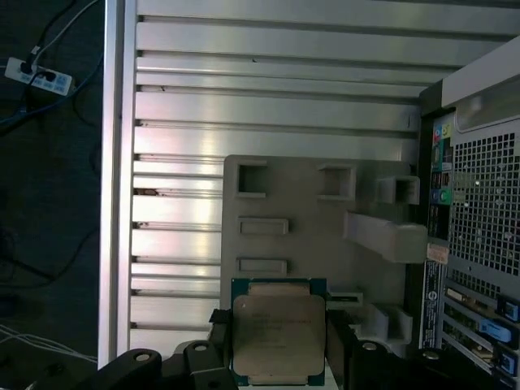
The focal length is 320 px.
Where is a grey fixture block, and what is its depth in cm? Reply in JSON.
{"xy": [401, 243], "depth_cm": 23.4}
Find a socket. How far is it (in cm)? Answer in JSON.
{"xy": [62, 85], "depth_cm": 113.3}
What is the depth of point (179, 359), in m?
0.11
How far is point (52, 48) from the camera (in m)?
1.15
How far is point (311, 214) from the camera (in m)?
0.37
